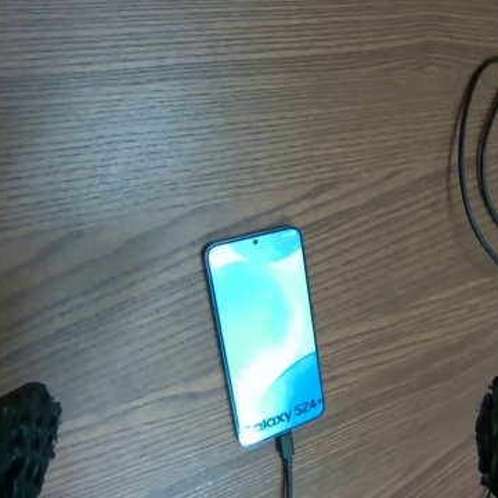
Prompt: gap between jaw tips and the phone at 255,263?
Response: 22.5 centimeters from the fingertips.

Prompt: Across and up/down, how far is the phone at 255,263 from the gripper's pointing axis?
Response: The gripper should go 1.3 centimeters left and 7.7 centimeters down.

